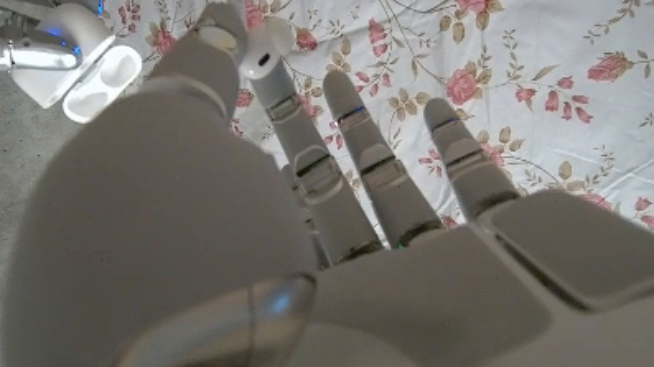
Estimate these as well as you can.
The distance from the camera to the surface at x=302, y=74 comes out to 25.9 inches.
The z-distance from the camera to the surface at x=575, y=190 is 22.3 inches.
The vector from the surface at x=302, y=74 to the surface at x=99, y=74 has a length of 18.3 inches.
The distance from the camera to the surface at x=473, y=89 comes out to 22.3 inches.
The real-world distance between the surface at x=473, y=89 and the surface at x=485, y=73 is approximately 1.1 inches.
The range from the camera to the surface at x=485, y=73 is 21.8 inches.
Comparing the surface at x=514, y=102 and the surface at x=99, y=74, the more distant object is the surface at x=514, y=102.
